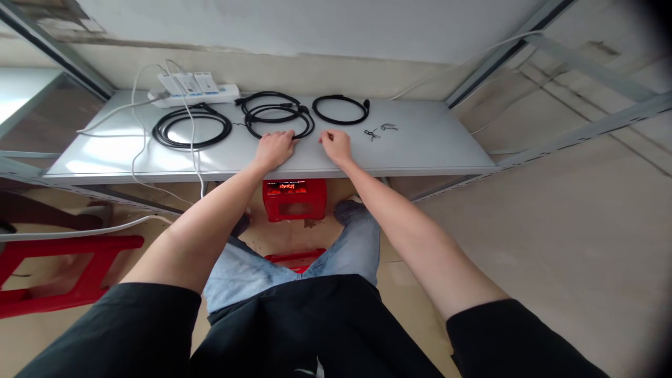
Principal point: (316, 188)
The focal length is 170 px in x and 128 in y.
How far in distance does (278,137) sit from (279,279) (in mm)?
510

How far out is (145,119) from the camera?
430 millimetres

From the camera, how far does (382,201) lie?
269 millimetres

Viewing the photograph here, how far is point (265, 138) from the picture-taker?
0.39m

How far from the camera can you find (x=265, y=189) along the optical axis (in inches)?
27.00

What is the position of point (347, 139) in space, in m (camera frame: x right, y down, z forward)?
(0.071, -0.150, 0.385)

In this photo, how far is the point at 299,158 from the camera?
1.398ft

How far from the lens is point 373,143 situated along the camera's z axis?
0.47 m

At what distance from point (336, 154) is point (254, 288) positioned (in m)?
0.50

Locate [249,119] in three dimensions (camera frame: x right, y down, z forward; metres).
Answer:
(-0.180, -0.245, 0.443)

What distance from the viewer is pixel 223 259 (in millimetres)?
478

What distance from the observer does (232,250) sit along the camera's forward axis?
0.51 m

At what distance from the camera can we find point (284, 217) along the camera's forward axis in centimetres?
94.3

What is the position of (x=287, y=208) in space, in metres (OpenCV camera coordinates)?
(-0.185, 0.171, 1.056)

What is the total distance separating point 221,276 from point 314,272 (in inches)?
10.05
